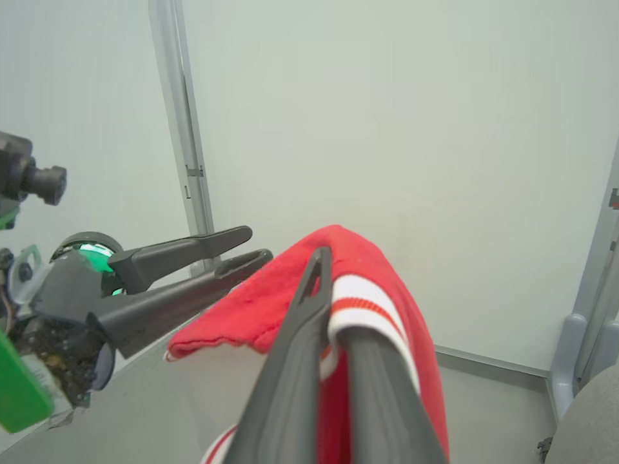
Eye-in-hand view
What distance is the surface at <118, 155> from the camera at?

Maybe 685 millimeters.

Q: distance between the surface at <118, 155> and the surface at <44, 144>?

~135 millimeters

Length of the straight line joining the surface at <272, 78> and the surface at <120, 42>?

roughly 322 millimeters

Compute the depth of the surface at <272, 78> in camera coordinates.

Estimated at 739 millimeters.

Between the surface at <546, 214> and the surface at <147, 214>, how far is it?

It comes to 850 millimeters.

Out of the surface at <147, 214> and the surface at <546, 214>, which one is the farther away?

The surface at <147, 214>.

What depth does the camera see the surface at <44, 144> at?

That's 567 millimeters.

